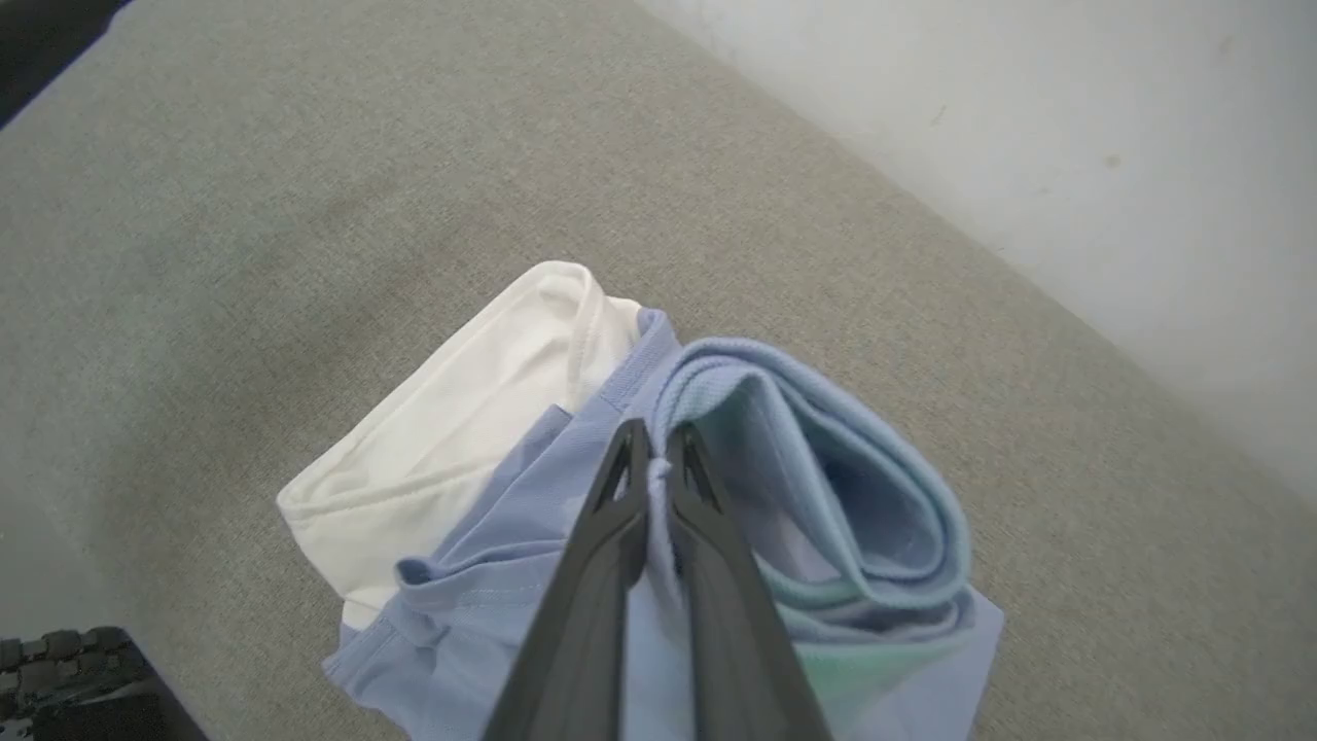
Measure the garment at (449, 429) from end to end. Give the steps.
True span ~ 16.9 cm
Endpoints: (316, 566), (595, 282)
Span in pixels = sqrt((595 - 316)**2 + (566 - 282)**2) = 398 px
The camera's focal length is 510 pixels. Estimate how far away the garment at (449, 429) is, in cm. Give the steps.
Depth = focal length * true span / span in pixels = 510 * 16.9 / 398 = 21.7 cm
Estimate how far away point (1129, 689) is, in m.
0.23
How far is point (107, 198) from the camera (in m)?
0.27
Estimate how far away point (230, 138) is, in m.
0.28
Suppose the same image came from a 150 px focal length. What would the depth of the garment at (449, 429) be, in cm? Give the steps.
Depth = focal length * true span / span in pixels = 150 * 16.9 / 398 = 6.4 cm
